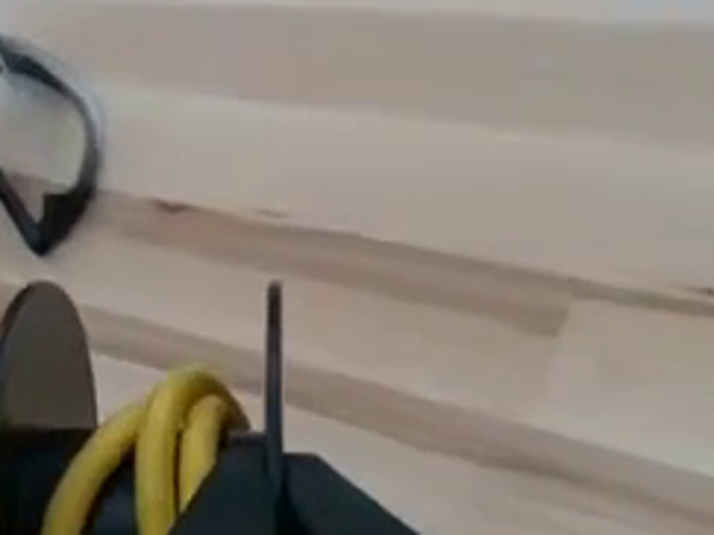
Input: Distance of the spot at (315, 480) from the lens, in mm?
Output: 93 millimetres.
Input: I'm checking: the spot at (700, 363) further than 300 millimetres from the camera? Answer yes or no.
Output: No.
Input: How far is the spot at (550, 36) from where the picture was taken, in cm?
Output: 31.4 centimetres.
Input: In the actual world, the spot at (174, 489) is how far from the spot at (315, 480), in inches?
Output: 1.2 inches.
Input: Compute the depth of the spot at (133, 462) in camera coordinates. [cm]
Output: 12.4 centimetres.
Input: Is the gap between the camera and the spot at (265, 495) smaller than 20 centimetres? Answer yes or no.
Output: Yes.
